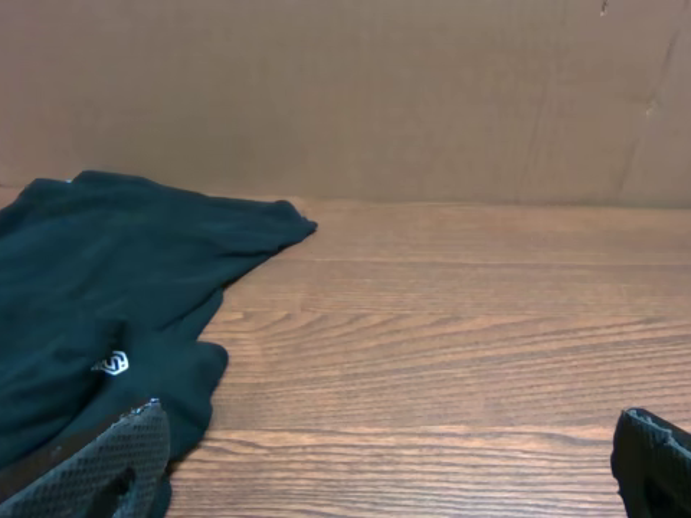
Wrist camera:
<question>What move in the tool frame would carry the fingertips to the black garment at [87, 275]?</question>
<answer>Go 26.0 cm to the left, 11.2 cm down and 27.5 cm forward.</answer>
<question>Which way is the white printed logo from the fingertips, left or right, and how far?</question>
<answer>18.4 cm to the left, roughly.</answer>
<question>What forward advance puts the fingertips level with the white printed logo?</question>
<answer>Close to 17.1 cm.</answer>
